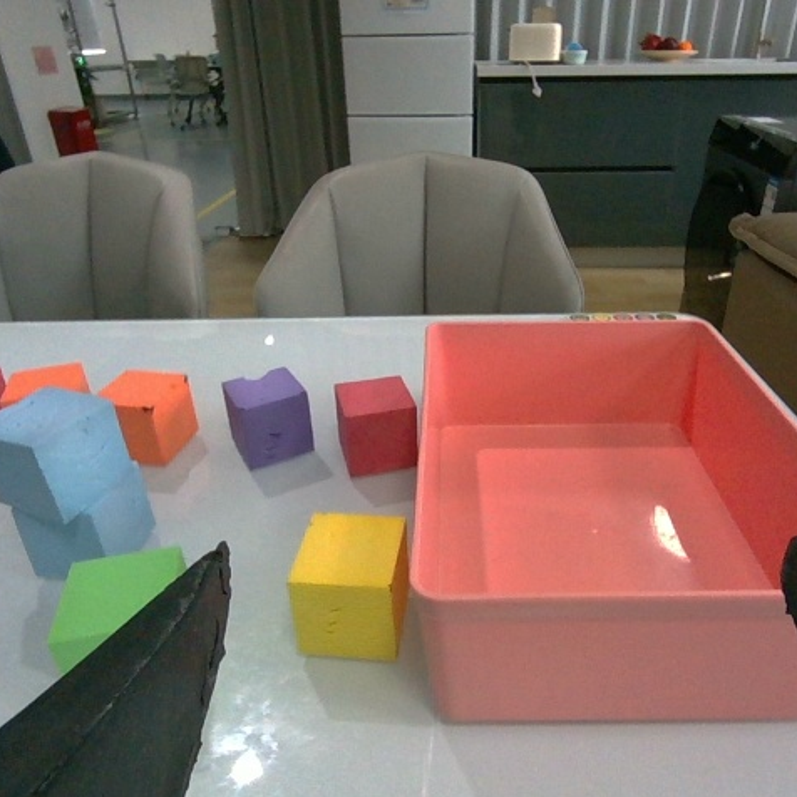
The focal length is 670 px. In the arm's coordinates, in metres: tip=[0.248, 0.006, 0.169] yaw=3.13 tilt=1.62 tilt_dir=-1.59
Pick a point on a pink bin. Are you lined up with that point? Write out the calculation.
Pink bin: at (608, 628)
Where the gripper would land if lowered straight down: below the picture
Offset right in the picture ≈ 0.074 m
Offset up in the picture ≈ 0.154 m
Picture right, in the arm's axes = (cos(yaw), sin(yaw)) = (cos(3.13), sin(3.13)) = (-1.000, 0.012)
Picture up, in the arm's axes = (-sin(yaw), cos(yaw)) = (-0.012, -1.000)
Move = offset right × picture right + offset up × picture up = 0.074 × (-1.000, 0.012) + 0.154 × (-0.012, -1.000) = (-0.076, -0.153) m
Target = tip + move = (0.248, 0.006) + (-0.076, -0.153) = (0.172, -0.147) m
Length of the move = √((-0.076)² + (-0.153)²) = 0.171 m
Lined up (within 0.02 m)? 0.171 ≥ 0.02, so no
